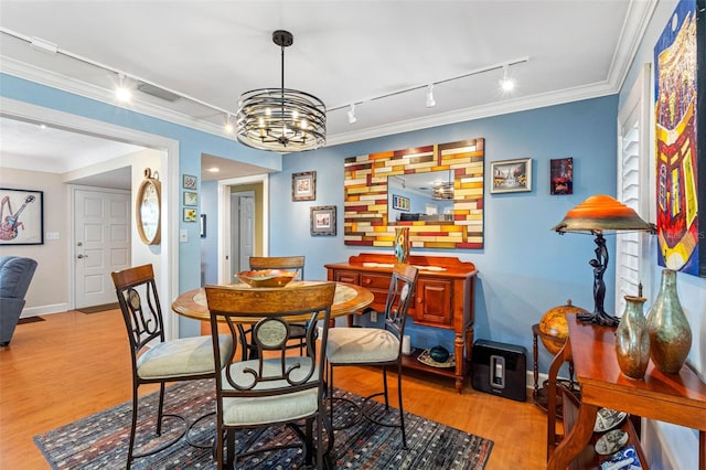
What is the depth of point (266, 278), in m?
1.955
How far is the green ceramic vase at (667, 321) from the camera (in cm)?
101.7
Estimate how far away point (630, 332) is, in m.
0.986
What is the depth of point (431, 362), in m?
2.850
